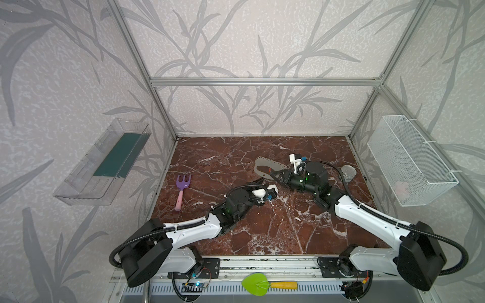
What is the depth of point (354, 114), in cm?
116.6
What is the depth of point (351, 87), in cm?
102.4
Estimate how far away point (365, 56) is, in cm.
89.4
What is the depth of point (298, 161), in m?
0.740
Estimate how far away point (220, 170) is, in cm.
106.5
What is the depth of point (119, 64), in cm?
78.3
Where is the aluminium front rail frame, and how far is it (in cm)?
(231, 265), 77.4 cm
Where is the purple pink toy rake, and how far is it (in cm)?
(184, 184), 99.4 cm
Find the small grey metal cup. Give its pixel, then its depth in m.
(348, 171), 0.992 m
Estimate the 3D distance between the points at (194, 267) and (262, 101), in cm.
86.3
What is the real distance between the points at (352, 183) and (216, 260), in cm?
78.7
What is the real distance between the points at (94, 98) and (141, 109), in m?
0.276
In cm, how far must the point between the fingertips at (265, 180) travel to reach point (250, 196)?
12.5
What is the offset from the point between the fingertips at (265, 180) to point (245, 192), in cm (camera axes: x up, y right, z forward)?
-1.3, -7.8, -16.7
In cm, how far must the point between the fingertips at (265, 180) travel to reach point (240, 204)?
22.0
